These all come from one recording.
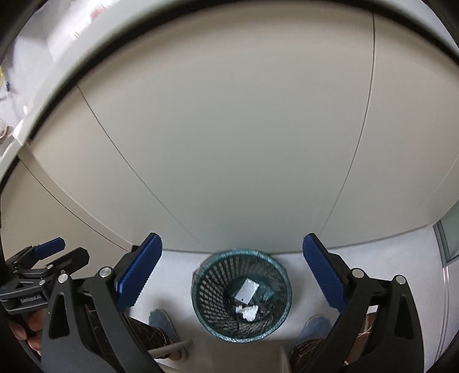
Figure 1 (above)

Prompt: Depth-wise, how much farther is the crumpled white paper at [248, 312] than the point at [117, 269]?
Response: 0.493 m

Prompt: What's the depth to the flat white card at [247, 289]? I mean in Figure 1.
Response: 0.619 m

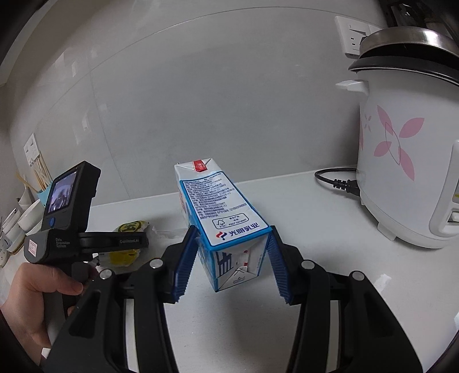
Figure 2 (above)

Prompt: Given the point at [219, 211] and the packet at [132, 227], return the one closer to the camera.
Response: the point at [219, 211]

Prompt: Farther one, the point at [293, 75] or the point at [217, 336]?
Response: the point at [293, 75]

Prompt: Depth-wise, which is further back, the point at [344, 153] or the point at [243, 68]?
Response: the point at [344, 153]

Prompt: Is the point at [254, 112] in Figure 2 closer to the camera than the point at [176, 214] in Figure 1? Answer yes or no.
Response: yes

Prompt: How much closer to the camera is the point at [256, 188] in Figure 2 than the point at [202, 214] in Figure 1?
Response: 0.087 m

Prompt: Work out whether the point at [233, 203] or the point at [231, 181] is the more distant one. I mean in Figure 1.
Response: the point at [233, 203]

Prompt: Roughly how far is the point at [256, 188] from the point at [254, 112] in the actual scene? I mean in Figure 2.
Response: 0.138 m

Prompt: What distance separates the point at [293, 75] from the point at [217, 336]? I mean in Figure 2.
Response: 0.371 m

